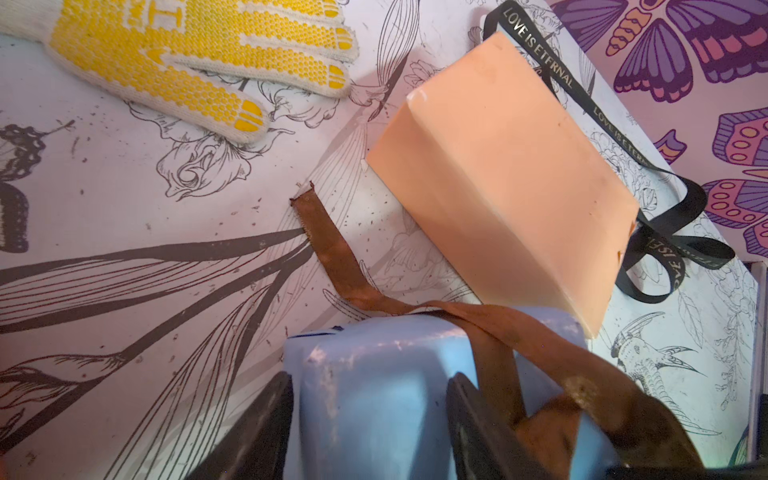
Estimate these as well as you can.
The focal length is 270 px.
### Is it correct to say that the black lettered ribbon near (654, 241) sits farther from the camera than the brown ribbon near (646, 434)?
yes

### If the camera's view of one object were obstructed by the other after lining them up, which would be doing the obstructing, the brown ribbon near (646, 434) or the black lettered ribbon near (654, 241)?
the brown ribbon

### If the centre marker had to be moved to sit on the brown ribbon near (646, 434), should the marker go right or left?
right

